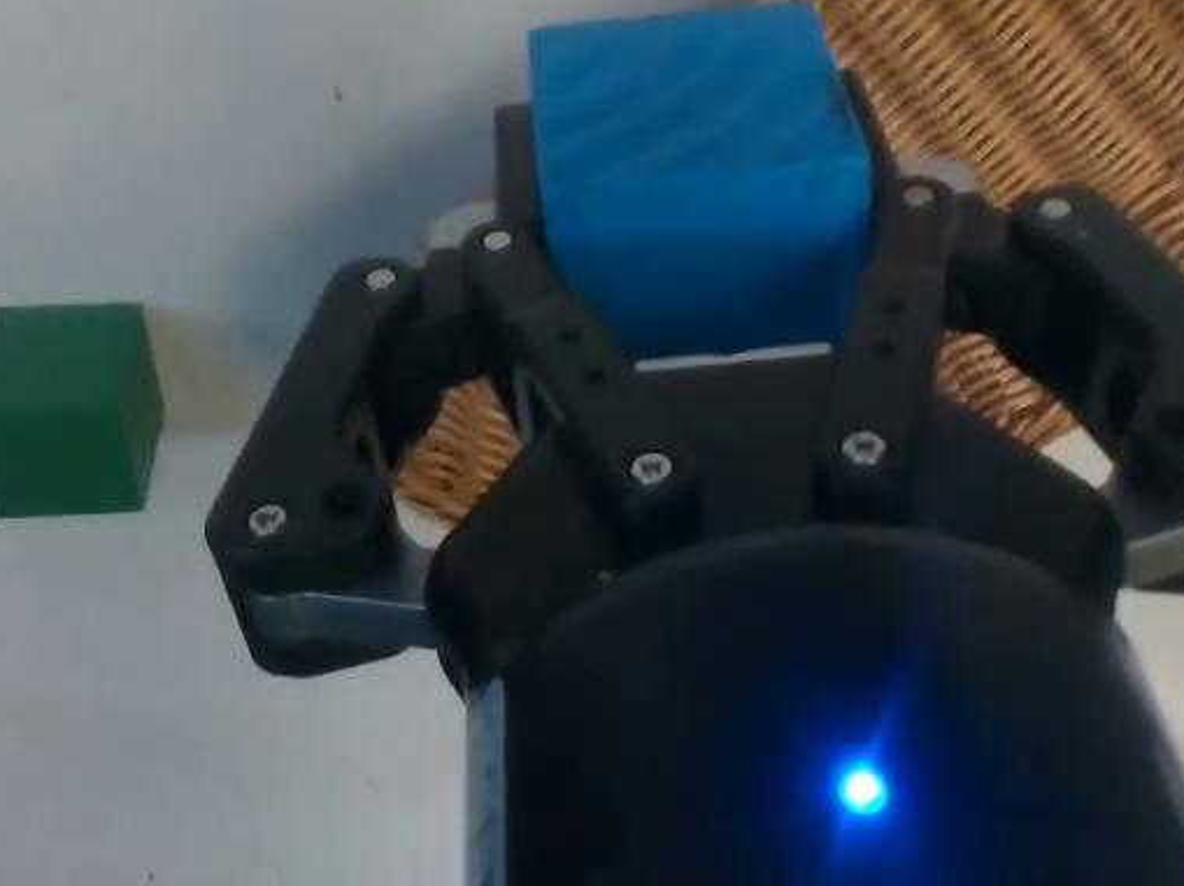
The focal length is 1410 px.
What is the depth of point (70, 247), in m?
0.45
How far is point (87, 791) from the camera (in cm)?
65.1
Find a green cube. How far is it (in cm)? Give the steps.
Pixel: (61, 403)
Edges: (55, 308), (62, 513)
Span in pixels = √((62 − 55)² + (513 − 308)²) = 205 px
True span ≈ 6.7 cm
Depth = focal length × true span ÷ span in pixels = 1410 × 6.7 ÷ 205 = 46.1 cm
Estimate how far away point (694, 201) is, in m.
0.18
